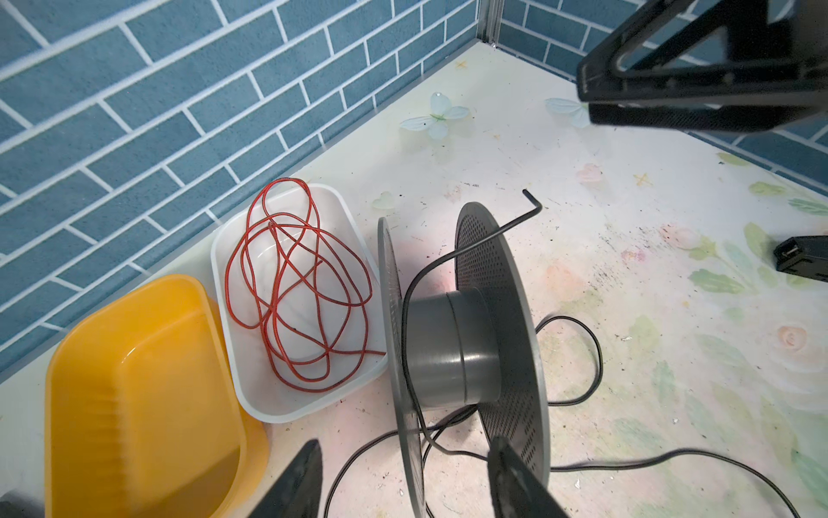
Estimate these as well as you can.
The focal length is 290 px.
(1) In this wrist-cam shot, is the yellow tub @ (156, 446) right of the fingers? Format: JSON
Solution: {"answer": false}
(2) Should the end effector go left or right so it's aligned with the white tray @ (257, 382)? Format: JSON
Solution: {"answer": "left"}
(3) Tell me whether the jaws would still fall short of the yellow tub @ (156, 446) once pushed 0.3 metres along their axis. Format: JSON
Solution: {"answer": false}
